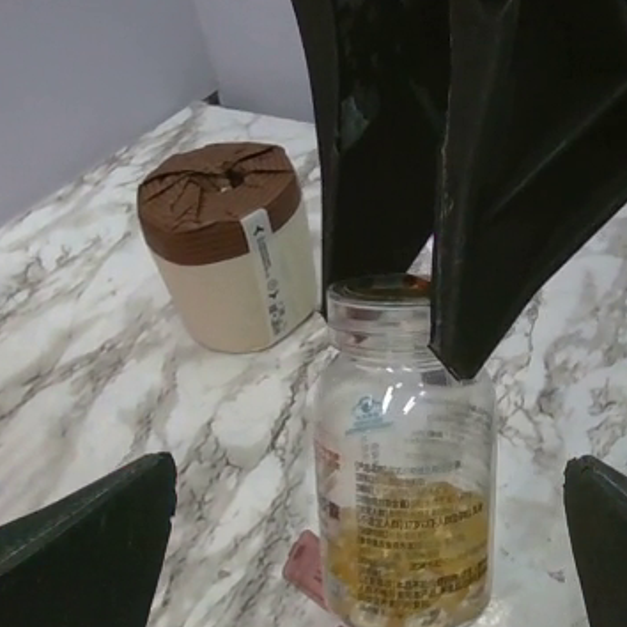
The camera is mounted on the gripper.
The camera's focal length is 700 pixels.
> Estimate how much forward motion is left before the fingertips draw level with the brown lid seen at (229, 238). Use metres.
The brown lid seen at (229, 238) is 0.276 metres ahead.
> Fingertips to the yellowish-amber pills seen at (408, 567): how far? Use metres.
My estimate: 0.036 metres.
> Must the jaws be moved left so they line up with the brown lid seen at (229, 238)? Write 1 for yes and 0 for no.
1
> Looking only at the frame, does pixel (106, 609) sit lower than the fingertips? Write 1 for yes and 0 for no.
1.
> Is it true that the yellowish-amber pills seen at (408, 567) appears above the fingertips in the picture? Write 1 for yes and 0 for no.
0.
